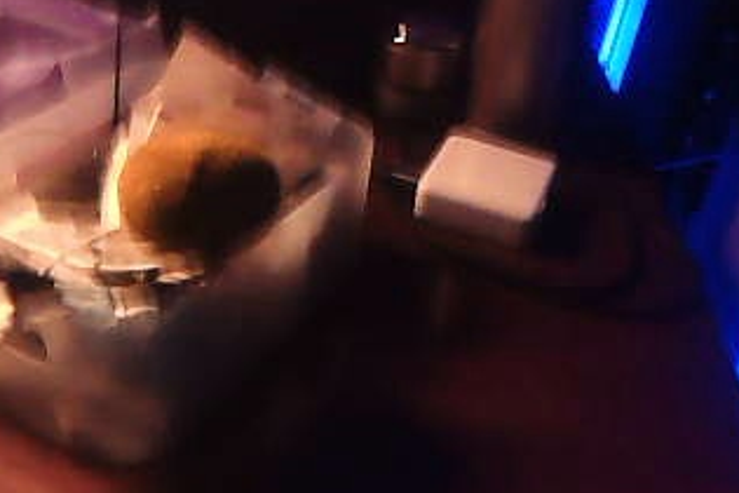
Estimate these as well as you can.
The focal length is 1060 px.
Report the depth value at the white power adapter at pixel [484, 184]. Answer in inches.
~26.9 in
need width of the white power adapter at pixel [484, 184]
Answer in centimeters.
~8.0 cm
